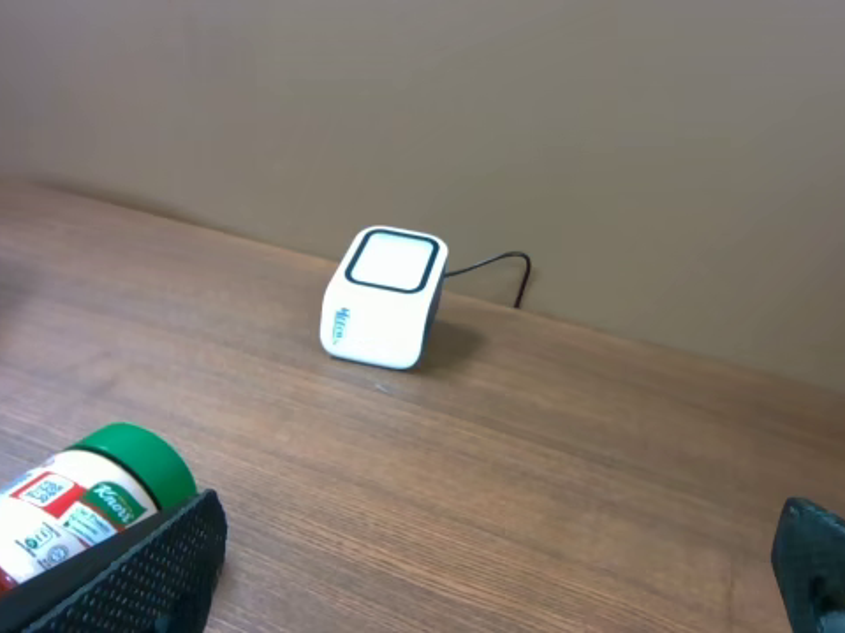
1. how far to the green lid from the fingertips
I'd put it at 25.6 centimeters.
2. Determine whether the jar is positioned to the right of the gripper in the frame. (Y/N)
N
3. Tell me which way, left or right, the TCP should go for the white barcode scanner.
Should be left.
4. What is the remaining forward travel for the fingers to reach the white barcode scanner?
39.0 centimeters from the fingertips.
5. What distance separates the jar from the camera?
The jar sits about 25.6 centimeters away.
